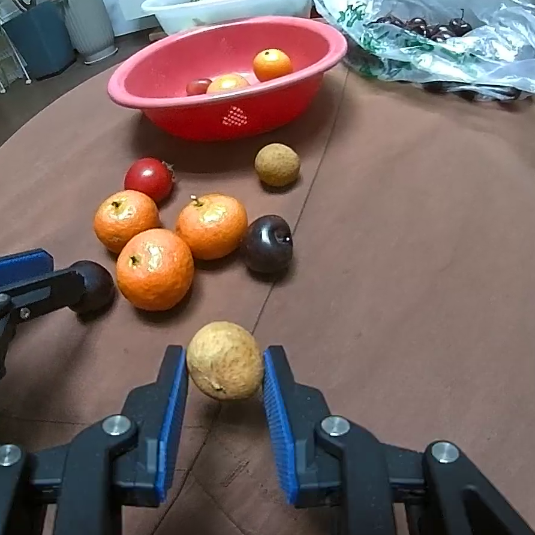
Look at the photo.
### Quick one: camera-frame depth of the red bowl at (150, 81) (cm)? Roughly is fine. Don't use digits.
thirty-one centimetres

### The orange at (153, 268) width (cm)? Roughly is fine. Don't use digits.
four centimetres

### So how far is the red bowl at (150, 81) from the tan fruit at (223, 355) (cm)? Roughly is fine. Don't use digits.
twenty-nine centimetres

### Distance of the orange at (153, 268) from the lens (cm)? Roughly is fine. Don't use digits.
seventeen centimetres

